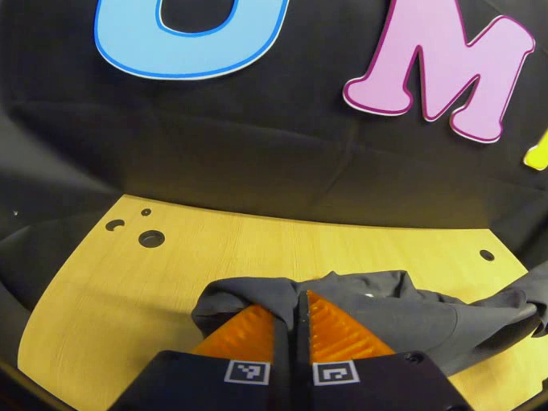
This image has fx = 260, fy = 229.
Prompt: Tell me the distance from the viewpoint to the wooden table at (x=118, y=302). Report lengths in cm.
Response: about 33.0 cm

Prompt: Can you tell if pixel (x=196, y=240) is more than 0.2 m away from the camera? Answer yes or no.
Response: yes

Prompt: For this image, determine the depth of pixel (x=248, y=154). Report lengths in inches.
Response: about 16.8 in

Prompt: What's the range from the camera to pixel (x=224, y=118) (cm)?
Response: about 36.8 cm

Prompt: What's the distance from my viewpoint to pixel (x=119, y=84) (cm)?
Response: about 30.3 cm

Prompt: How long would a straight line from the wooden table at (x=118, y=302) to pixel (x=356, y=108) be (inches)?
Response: about 19.9 in

